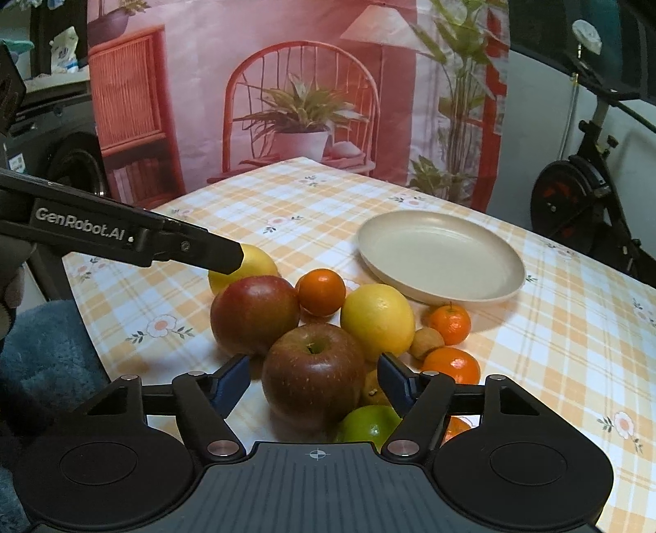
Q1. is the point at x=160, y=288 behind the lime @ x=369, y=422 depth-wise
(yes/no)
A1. Yes.

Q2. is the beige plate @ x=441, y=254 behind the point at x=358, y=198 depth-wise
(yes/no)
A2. No.

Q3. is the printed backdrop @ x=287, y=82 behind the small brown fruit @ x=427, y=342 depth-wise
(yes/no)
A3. Yes.

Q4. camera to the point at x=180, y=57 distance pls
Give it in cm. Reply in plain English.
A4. The distance between the lens and the point at x=180, y=57 is 51.6 cm.

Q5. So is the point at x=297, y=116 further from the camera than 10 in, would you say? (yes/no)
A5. Yes.

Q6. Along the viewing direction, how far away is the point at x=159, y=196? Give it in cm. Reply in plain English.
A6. In camera coordinates, the point at x=159, y=196 has a depth of 70.8 cm.

